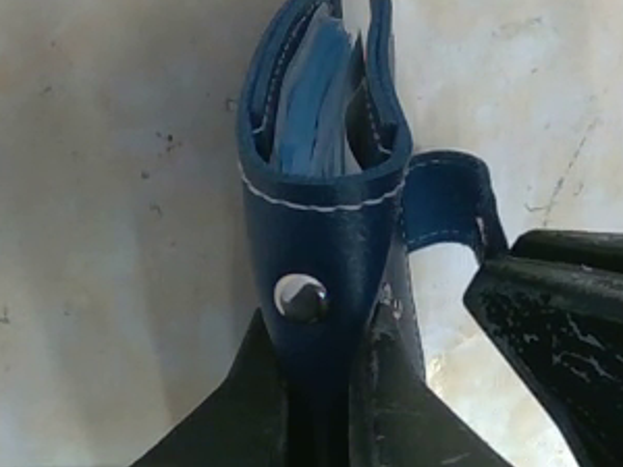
The depth at pixel [572, 407] is 148 mm.
Relative to pixel [522, 362], pixel [524, 113] is further back by 52 mm.
The depth of pixel [113, 362] is 161 mm.
From where the picture was taken, pixel [48, 322] is about 151 mm away.
Pixel [123, 374] appears at a camera distance of 163 mm.
The distance between the lens and pixel [206, 40] is 154 mm.
